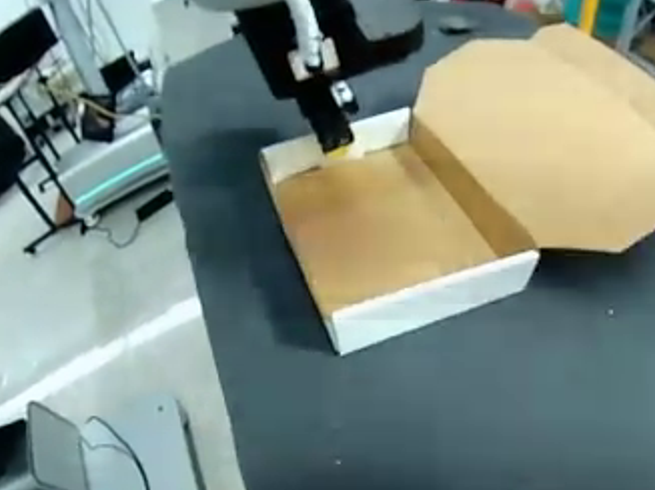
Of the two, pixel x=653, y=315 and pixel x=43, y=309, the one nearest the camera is pixel x=653, y=315.
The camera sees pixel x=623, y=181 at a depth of 24 centimetres.
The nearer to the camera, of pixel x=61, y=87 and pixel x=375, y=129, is pixel x=375, y=129.
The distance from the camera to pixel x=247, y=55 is 65 centimetres.
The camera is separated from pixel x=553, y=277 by 28 centimetres.
